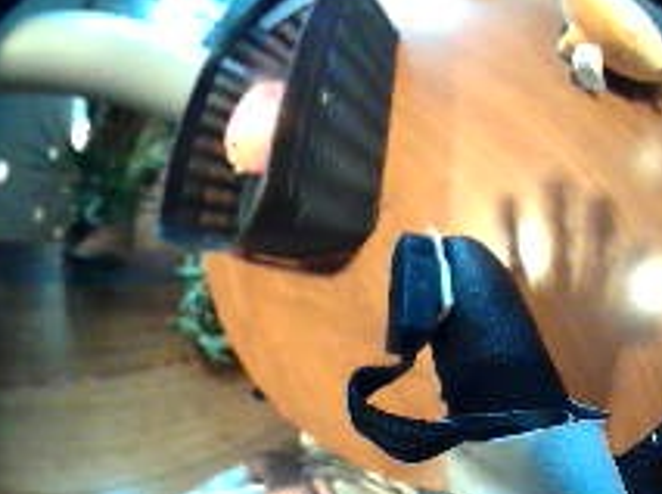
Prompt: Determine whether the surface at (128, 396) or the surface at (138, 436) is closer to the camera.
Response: The surface at (138, 436)

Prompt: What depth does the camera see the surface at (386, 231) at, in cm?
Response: About 21.7 cm

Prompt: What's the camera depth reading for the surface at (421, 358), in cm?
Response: About 19.3 cm

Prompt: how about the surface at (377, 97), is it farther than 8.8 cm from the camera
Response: Yes

